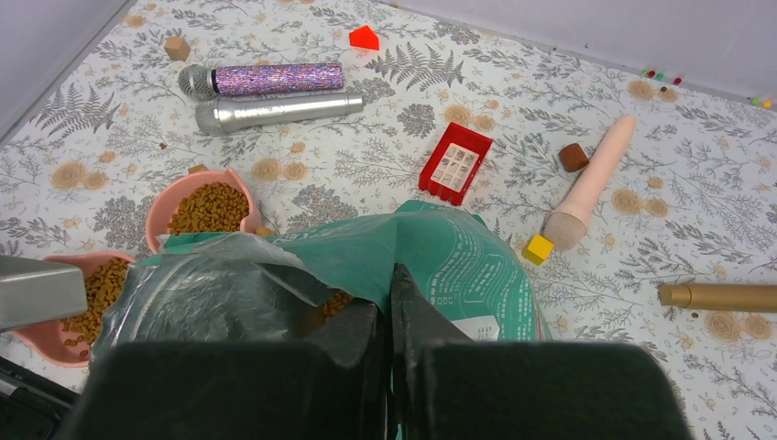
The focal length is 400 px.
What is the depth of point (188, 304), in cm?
17.4
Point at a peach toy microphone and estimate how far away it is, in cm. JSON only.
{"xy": [567, 222], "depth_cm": 47.8}
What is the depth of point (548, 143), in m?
0.57
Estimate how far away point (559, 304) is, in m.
0.48
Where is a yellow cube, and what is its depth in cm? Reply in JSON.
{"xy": [538, 249], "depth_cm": 48.2}
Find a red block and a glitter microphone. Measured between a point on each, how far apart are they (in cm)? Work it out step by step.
Red block: pixel (457, 158), depth ≈ 55.9 cm
Glitter microphone: pixel (206, 82), depth ≈ 56.7 cm
Difference across the image ≈ 37.6 cm
Depth difference = 56.7 - 55.9 = 0.8 cm
Total distance = sqrt(difference across the image^2 + depth difference^2) = sqrt(37.6^2 + 0.8^2) = 37.6 cm
